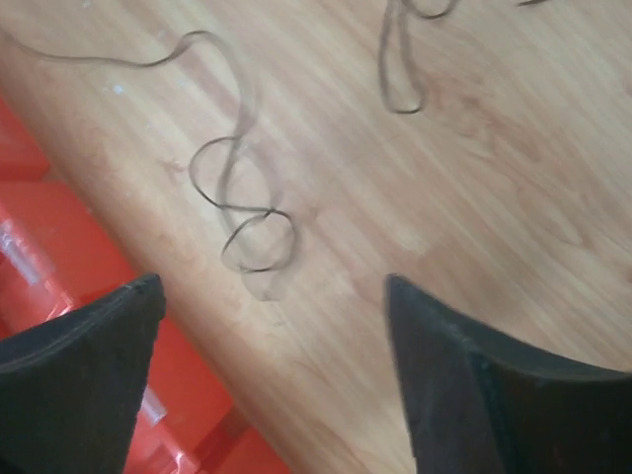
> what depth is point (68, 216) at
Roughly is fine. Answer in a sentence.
In this image, the depth of point (68, 216) is roughly 30 centimetres.
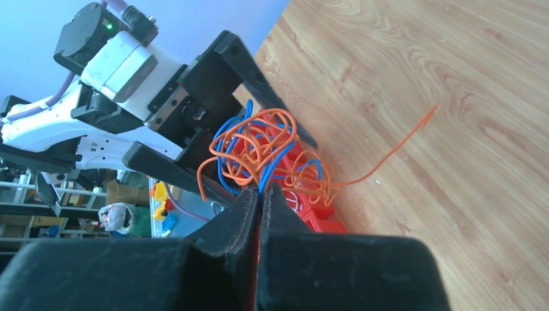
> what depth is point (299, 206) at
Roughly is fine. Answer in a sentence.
In this image, the depth of point (299, 206) is roughly 45 centimetres.
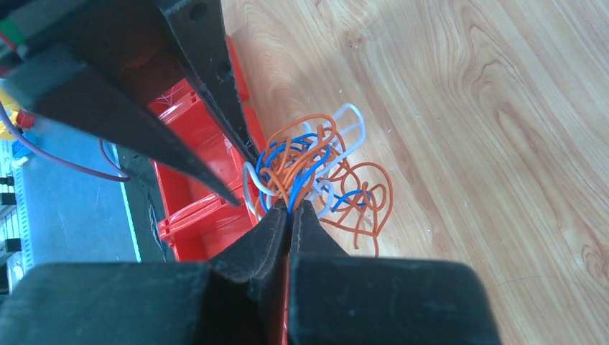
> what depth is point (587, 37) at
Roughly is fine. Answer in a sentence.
In this image, the depth of point (587, 37) is roughly 25 centimetres.
